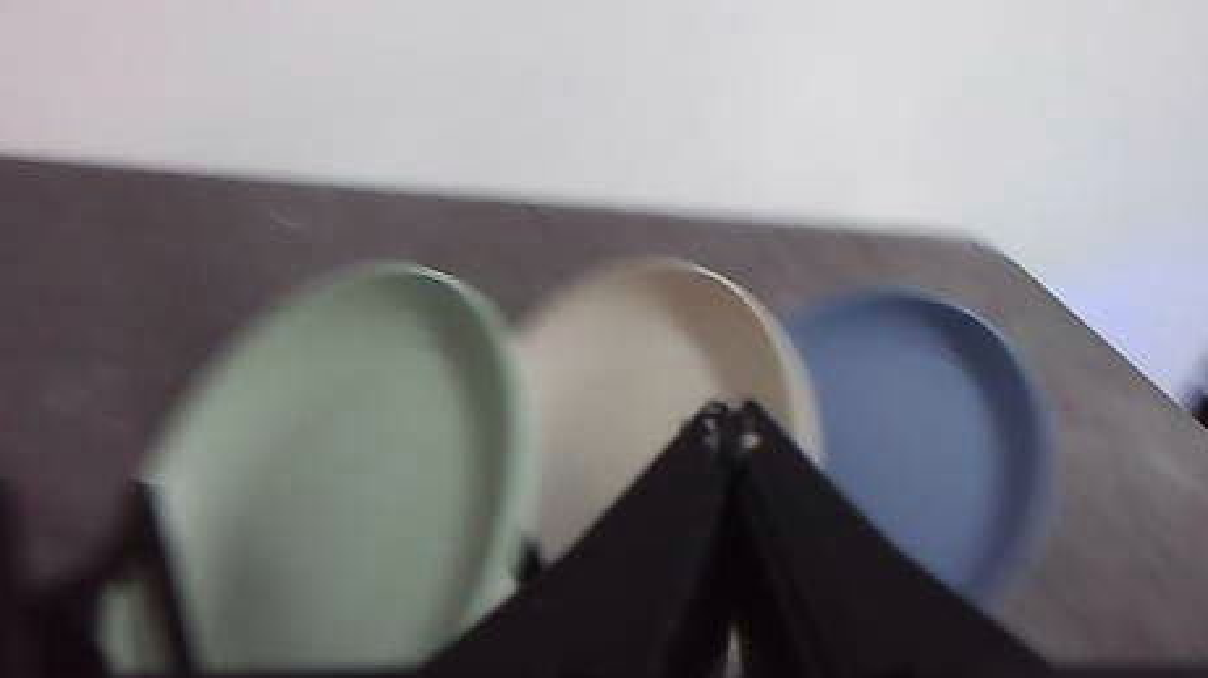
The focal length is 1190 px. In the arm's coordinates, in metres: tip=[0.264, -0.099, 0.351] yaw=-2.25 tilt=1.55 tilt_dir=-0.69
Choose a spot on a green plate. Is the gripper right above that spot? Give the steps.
Green plate: at (339, 467)
Where the gripper would land: below the image
Offset right in the image ≈ -0.069 m
Offset up in the image ≈ 0.280 m
Image right, in the arm's axes = (cos(yaw), sin(yaw)) = (cos(-2.25), sin(-2.25)) = (-0.628, -0.778)
Image up, in the arm's axes = (-sin(yaw), cos(yaw)) = (0.778, -0.628)
Move = offset right · image right + offset up · image up = -0.069 · (-0.628, -0.778) + 0.280 · (0.778, -0.628) = (0.261, -0.122) m
Target = tip + move = (0.264, -0.099) + (0.261, -0.122) = (0.525, -0.221) m
Length of the move = √(0.261² + (-0.122)²) = 0.288 m
Lined up (within 0.02 m)? 0.288 ≥ 0.02, so no
